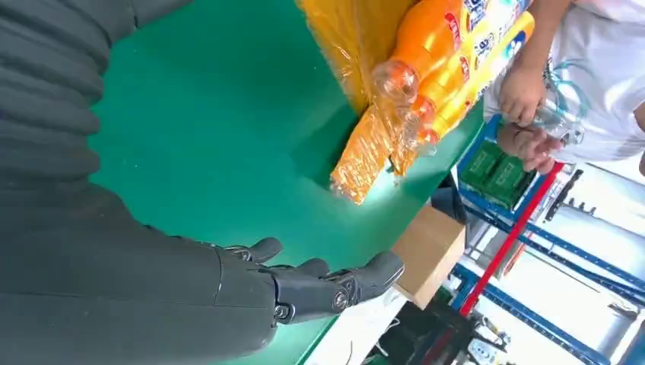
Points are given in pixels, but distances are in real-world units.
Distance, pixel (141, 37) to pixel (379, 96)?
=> 29.6 cm
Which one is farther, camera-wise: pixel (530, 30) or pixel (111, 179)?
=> Pixel (530, 30)
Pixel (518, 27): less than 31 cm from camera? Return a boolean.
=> False
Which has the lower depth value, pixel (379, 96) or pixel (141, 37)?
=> Pixel (141, 37)
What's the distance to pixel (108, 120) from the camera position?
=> 23.5 cm
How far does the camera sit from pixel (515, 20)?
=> 48.4 cm
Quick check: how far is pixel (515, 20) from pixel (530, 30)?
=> 8.7 cm
